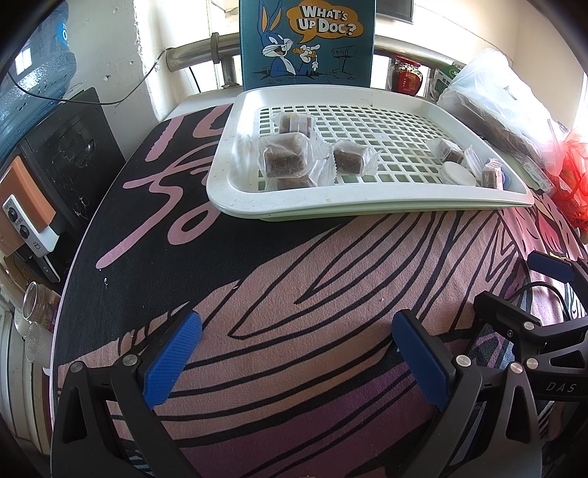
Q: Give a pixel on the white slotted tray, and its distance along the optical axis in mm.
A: column 235, row 199, 117 mm
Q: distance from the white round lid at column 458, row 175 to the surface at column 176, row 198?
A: around 249 mm
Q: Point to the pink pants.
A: This photo doesn't show any pink pants.
